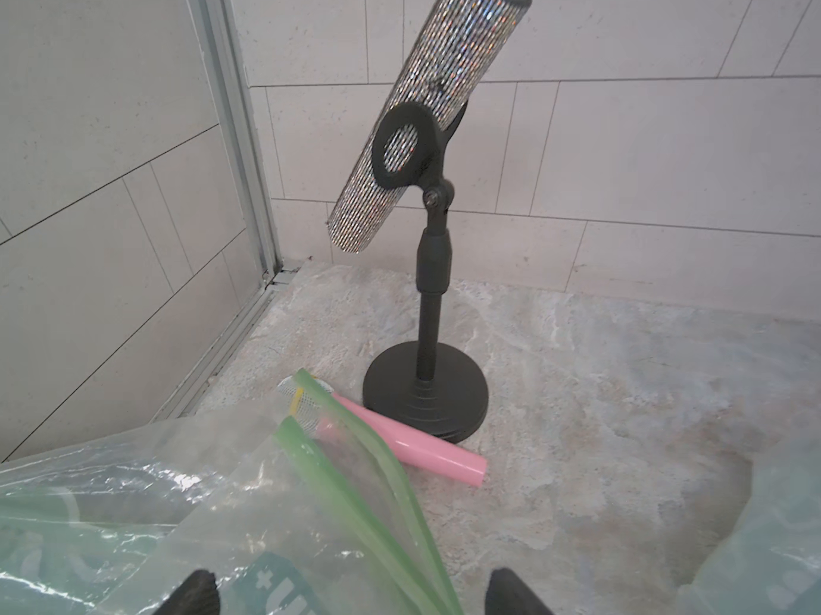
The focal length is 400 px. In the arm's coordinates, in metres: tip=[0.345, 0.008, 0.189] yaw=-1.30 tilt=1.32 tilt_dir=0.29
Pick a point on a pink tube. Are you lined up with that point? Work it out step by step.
Pink tube: at (417, 444)
Spot straight below the gripper: below the image
Offset right in the image ≈ 0.037 m
Offset up in the image ≈ 0.148 m
Image right, in the arm's axes = (cos(yaw), sin(yaw)) = (cos(-1.30), sin(-1.30)) = (0.267, -0.964)
Image up, in the arm's axes = (-sin(yaw), cos(yaw)) = (0.964, 0.267)
Move = offset right · image right + offset up · image up = 0.037 · (0.267, -0.964) + 0.148 · (0.964, 0.267) = (0.153, 0.004) m
Goal = tip + move = (0.345, 0.008) + (0.153, 0.004) = (0.498, 0.012) m
Distance to move = √(0.153² + 0.004²) = 0.153 m
Lined up (within 0.02 m)? 0.153 ≥ 0.02, so no
